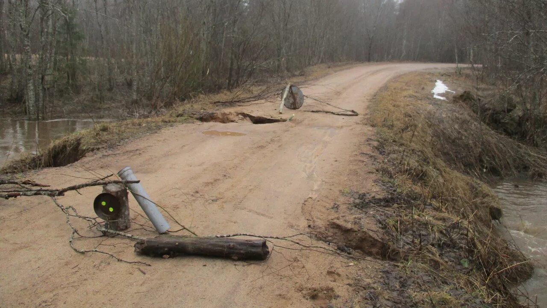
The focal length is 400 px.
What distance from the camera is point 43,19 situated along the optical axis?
18.0 m

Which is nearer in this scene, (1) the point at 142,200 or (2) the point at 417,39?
(1) the point at 142,200

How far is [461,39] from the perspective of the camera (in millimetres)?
32906

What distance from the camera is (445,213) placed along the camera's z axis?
5605 mm

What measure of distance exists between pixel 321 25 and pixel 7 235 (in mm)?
33520

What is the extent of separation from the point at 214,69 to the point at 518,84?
1058 cm

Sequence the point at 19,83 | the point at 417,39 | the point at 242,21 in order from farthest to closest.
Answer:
1. the point at 417,39
2. the point at 19,83
3. the point at 242,21

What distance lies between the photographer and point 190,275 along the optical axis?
12.4 ft

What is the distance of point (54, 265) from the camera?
378 cm

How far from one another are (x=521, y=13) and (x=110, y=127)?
1458 centimetres

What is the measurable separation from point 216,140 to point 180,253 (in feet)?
15.3

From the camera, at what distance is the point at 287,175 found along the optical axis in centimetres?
656

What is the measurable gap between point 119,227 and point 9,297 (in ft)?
4.16

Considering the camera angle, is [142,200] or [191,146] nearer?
[142,200]

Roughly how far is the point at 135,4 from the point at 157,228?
20.7 metres

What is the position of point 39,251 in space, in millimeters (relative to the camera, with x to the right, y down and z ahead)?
(-2311, 960, 4000)

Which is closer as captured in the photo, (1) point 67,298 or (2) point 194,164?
(1) point 67,298

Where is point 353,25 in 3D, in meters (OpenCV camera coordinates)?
(9.38, -15.11, 47.66)

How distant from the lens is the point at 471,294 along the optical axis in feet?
12.6

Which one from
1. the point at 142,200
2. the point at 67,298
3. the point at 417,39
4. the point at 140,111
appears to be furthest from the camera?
the point at 417,39

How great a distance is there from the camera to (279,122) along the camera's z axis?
415 inches

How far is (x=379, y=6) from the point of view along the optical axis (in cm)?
4888

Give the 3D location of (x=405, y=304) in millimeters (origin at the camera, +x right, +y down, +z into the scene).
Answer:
(1167, 1325, 3572)
